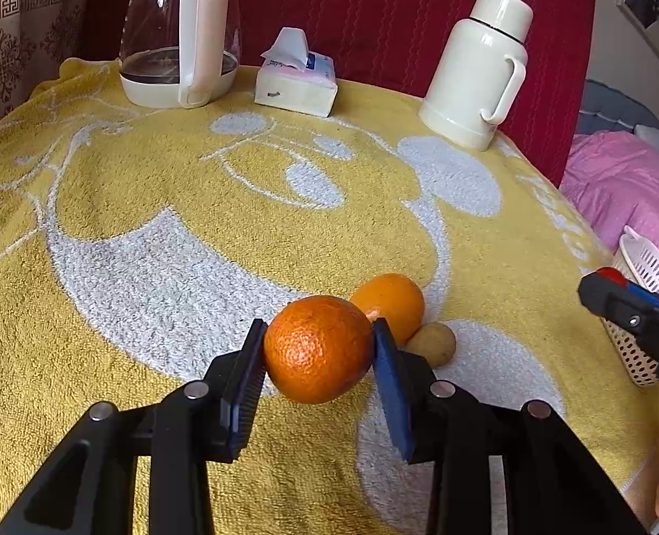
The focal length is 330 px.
The Euclidean distance from the surface at (388, 457) to the desk seen at (162, 211) measures 199 millimetres.
The camera depth at the desk seen at (162, 211) is 200 millimetres.
From the lens, the surface at (510, 326) is about 211 millimetres away.
Of the surface at (388, 457) and the surface at (286, 521), the one farther from the camera is the surface at (388, 457).
Of the surface at (507, 272) and the surface at (391, 17), the camera is closer to the surface at (507, 272).
Looking through the camera, the surface at (433, 173) is about 318 millimetres away.
A straight line from the surface at (391, 17) to the surface at (510, 326) would be 883 millimetres long.
